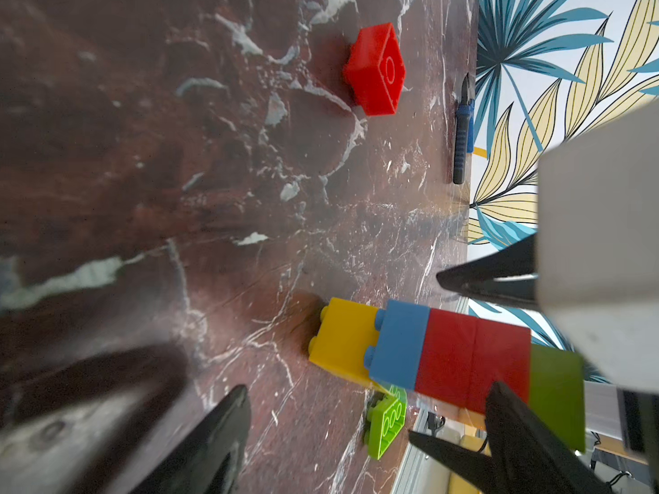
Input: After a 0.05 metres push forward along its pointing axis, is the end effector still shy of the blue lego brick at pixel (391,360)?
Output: no
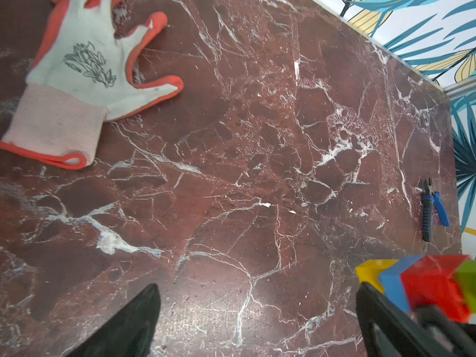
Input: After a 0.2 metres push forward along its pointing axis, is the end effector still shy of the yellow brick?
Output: no
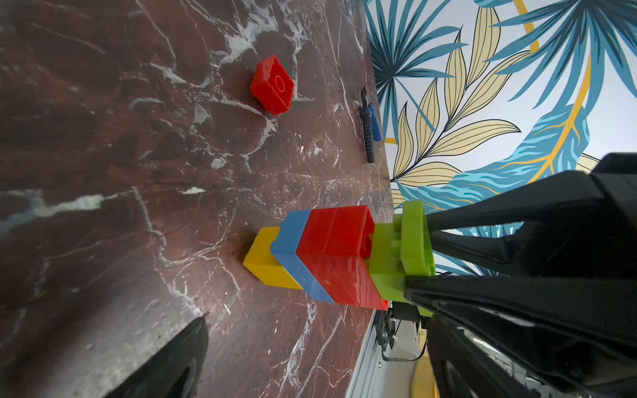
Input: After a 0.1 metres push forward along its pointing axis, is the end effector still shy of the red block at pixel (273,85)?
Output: yes
